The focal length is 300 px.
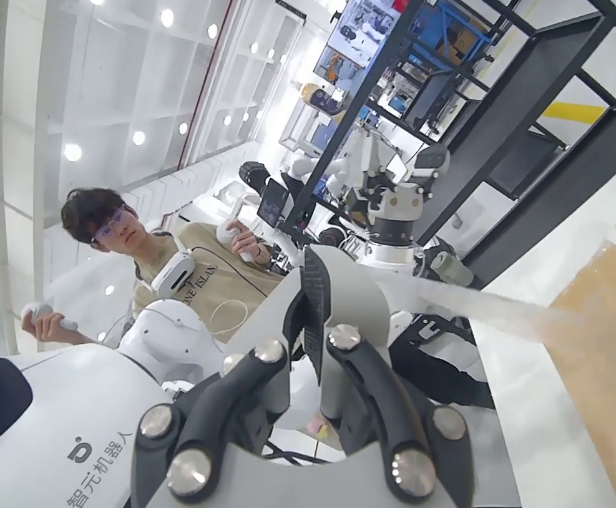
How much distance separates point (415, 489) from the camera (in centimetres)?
5.2

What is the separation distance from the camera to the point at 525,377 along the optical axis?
1.575 ft

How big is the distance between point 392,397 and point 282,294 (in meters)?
0.053

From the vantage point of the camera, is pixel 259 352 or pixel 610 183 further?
pixel 610 183

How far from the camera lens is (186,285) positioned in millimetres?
935

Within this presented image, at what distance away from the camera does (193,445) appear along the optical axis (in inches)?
2.38

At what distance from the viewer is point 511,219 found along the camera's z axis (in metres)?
1.061

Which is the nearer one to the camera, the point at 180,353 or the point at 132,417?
the point at 132,417

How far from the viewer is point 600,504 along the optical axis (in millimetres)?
298

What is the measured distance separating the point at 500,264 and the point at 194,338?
982 mm

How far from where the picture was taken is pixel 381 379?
73 mm

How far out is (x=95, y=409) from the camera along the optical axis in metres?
0.319

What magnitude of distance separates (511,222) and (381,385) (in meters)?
1.225

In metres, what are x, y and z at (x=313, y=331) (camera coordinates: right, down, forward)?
(0.001, 0.030, 0.113)

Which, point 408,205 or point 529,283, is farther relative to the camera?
point 529,283

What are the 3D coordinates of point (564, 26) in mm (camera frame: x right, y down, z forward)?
(589, -523, 614)

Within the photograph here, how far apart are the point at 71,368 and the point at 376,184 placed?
1.453 feet

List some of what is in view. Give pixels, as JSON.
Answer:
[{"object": "translucent tape strip", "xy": [487, 302]}]
